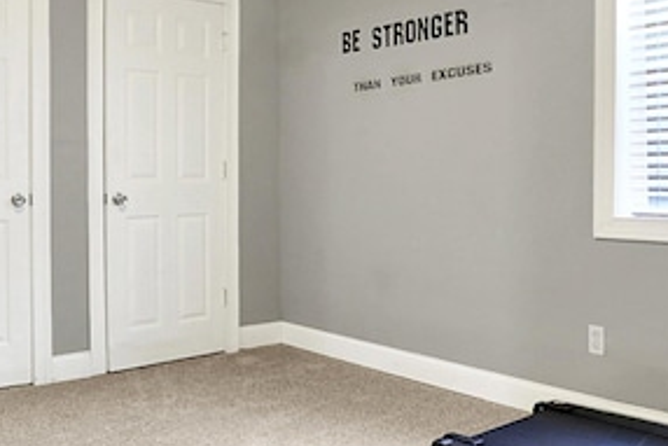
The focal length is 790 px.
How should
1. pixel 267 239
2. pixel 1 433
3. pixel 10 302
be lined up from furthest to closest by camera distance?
pixel 267 239 → pixel 10 302 → pixel 1 433

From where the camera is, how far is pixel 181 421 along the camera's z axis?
3.59 metres

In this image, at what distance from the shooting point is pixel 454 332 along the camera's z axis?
13.5 feet

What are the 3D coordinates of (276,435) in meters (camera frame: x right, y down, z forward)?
(-0.25, 0.89, 3.42)

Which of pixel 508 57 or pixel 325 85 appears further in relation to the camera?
pixel 325 85

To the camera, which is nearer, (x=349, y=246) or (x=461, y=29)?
(x=461, y=29)

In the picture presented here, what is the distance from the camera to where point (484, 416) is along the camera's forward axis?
3.69 meters

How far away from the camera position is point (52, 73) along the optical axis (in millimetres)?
4113

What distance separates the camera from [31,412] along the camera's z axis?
369cm

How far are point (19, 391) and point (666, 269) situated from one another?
3.11 meters

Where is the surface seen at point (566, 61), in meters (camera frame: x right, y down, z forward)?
(1.03, -0.72, 3.52)

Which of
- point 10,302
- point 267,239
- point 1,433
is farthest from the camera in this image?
point 267,239

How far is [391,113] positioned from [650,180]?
1.48 metres

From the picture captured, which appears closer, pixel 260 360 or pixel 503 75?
pixel 503 75

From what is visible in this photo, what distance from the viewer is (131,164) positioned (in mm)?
4471

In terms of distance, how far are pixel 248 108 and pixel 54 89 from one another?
4.20ft

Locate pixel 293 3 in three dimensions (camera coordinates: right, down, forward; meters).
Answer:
(-0.27, -1.42, 4.96)

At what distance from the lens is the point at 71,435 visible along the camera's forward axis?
11.1ft

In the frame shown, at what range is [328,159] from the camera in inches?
189

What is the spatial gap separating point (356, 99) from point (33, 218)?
1.92 m

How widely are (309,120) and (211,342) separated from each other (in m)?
1.50

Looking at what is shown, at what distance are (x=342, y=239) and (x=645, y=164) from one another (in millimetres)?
1883

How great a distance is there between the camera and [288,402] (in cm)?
388
